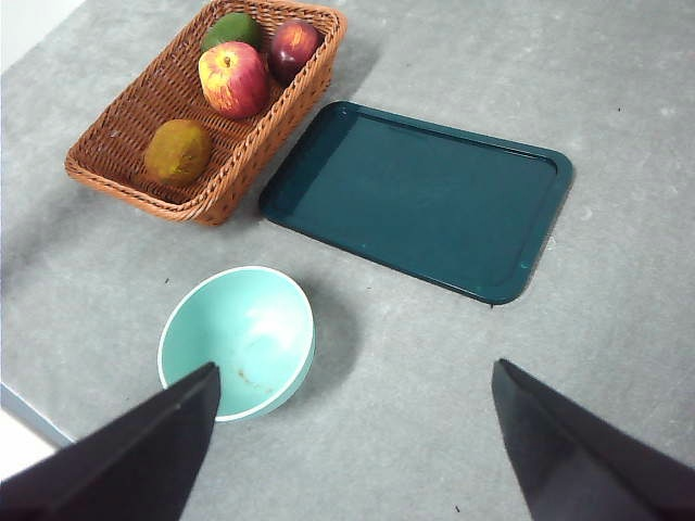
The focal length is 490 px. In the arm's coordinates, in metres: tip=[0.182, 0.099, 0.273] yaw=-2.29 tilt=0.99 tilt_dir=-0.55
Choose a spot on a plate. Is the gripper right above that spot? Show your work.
Plate: at (418, 195)
Going straight down, the gripper lands at: (445, 512)
Error right in the picture ≈ 0.002 m
Error up in the picture ≈ 0.262 m
Picture right, in the arm's axes = (cos(yaw), sin(yaw)) = (cos(-2.29), sin(-2.29)) = (-0.659, -0.752)
Picture up, in the arm's axes = (-sin(yaw), cos(yaw)) = (0.752, -0.659)
Move = error right × picture right + error up × picture up = 0.002 × (-0.659, -0.752) + 0.262 × (0.752, -0.659) = (0.196, -0.174) m
New position = tip + move = (0.182, 0.099) + (0.196, -0.174) = (0.378, -0.075) m
Distance to move = √(0.196² + (-0.174)²) = 0.262 m
Lined up (within 0.02 m)? 0.262 ≥ 0.02, so no
